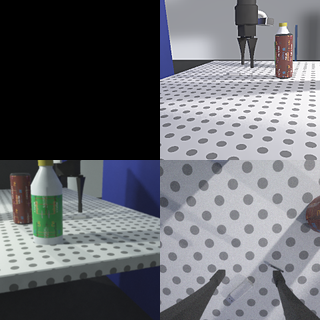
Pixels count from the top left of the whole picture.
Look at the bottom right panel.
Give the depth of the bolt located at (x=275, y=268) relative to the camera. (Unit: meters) 0.157 m
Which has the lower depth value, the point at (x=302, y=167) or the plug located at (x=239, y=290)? The point at (x=302, y=167)
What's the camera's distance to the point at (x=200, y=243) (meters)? 0.175 m
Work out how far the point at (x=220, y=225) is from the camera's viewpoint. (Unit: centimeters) 16.6 cm
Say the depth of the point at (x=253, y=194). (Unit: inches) 5.9 in
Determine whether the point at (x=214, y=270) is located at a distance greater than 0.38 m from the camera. No
